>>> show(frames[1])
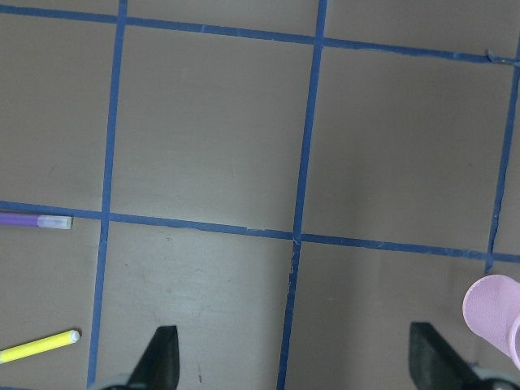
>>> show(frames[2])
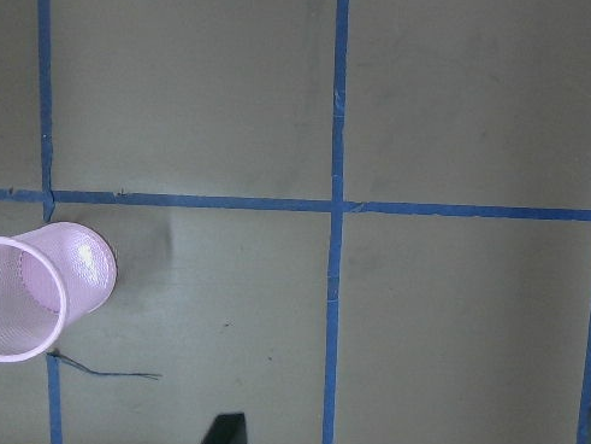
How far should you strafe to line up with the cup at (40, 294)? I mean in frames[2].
298 millimeters left
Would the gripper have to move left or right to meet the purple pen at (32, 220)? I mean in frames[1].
left
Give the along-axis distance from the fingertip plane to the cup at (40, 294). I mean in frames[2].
around 316 millimeters
